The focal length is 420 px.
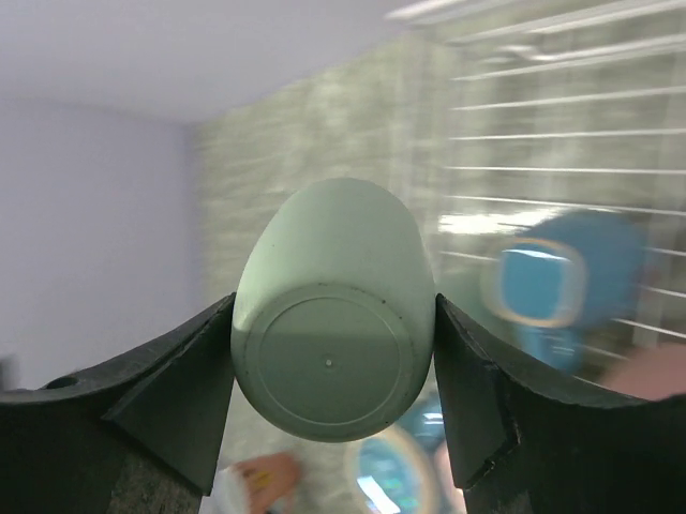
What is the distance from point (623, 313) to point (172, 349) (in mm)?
273

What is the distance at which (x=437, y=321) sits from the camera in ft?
0.426

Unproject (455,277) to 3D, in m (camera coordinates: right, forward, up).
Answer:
(0.110, 0.443, -0.024)

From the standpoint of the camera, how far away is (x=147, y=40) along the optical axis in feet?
1.656

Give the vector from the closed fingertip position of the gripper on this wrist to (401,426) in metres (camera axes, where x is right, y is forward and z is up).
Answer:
(0.043, 0.162, -0.109)

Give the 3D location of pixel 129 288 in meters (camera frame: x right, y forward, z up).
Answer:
(-0.436, 0.822, -0.066)

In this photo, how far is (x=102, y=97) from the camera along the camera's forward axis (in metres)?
0.718

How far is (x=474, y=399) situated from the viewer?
0.091 m

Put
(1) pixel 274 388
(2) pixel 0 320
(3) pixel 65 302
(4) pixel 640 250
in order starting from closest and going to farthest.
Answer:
1. (1) pixel 274 388
2. (4) pixel 640 250
3. (2) pixel 0 320
4. (3) pixel 65 302

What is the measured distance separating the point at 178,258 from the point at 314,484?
1.714 ft

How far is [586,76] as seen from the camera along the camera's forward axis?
0.339m

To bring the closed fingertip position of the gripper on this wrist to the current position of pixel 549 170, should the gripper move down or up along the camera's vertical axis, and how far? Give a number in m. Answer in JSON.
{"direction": "up", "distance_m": 0.092}

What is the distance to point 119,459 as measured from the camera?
0.070 meters

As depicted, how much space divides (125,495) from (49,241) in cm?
82.4

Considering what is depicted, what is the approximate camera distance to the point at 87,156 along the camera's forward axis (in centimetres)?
77.1

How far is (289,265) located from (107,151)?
84.1 centimetres

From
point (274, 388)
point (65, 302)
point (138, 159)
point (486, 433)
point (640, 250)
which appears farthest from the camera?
point (138, 159)

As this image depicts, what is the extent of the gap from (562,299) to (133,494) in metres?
0.212

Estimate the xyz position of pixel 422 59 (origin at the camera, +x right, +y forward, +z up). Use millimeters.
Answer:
(77, 451, 211)

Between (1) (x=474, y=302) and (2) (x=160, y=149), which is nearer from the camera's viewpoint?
(1) (x=474, y=302)

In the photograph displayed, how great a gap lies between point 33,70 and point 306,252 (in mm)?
711

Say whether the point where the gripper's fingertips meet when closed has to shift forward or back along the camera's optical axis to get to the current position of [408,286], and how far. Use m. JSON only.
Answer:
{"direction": "back", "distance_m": 0.037}

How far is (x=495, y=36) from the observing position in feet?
1.282

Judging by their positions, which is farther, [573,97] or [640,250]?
[573,97]

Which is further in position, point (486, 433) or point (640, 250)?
point (640, 250)

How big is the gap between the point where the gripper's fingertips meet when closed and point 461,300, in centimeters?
18.0

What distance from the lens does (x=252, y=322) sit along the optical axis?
107mm
